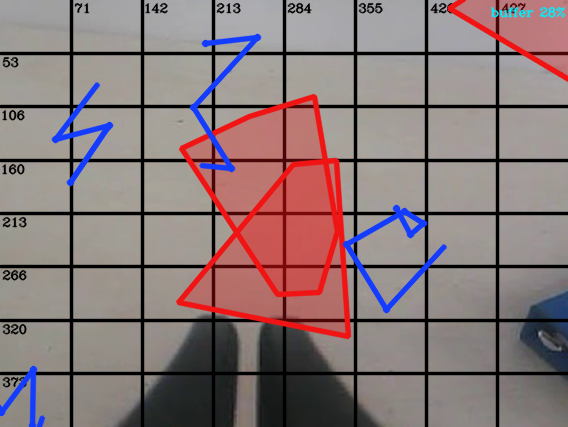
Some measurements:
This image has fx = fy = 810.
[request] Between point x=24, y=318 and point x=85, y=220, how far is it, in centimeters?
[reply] 8.1 cm
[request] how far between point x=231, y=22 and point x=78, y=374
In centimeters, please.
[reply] 36.9 cm
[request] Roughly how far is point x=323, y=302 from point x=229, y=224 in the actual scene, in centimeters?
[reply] 7.7 cm
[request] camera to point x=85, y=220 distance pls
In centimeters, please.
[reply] 44.8 cm
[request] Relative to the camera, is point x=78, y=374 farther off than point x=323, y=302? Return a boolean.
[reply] false
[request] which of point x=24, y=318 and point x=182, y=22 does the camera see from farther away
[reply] point x=182, y=22
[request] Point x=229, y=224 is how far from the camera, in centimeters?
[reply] 46.5 cm
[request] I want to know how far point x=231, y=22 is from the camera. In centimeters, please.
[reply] 64.8 cm
